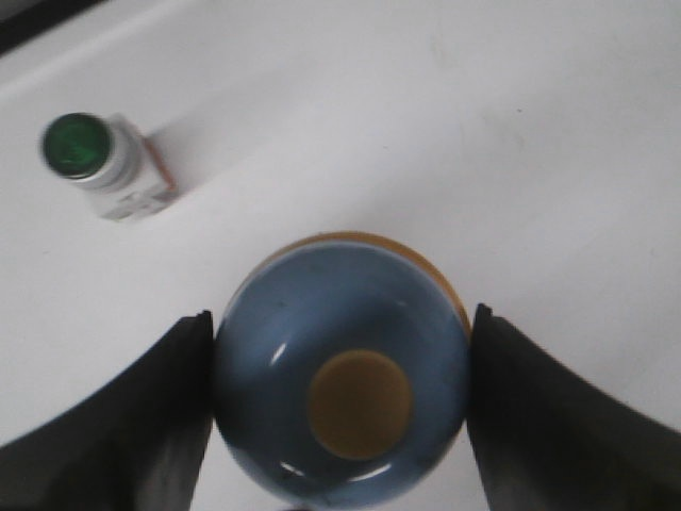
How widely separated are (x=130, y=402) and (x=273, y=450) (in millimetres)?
30

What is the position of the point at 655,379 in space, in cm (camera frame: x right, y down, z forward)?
(16.8, 7.9, 28.1)

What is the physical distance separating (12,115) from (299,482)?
0.26 meters

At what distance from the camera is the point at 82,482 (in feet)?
0.21

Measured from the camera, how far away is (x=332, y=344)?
0.316ft

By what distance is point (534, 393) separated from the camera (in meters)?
0.09

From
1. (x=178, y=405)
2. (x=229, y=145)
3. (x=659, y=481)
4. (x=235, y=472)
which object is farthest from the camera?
(x=229, y=145)

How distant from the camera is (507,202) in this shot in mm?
287

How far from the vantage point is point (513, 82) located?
0.30 m

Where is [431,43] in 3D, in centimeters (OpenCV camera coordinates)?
(5.1, -10.7, 29.7)

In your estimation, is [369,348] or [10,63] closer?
[369,348]

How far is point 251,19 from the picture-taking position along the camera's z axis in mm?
288

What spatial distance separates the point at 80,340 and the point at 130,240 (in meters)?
0.05

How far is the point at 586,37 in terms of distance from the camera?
1.008 feet

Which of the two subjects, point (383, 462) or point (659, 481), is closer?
point (659, 481)

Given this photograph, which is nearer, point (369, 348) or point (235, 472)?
point (369, 348)

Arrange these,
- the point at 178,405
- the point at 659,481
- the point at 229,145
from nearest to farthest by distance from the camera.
the point at 659,481 < the point at 178,405 < the point at 229,145

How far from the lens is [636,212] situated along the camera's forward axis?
294mm

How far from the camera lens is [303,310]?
9.8cm

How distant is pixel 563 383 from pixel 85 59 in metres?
0.28

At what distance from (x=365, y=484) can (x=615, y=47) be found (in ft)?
1.00

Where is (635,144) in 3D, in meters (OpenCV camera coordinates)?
(0.168, -0.050, 0.300)

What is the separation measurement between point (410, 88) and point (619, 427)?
243 mm
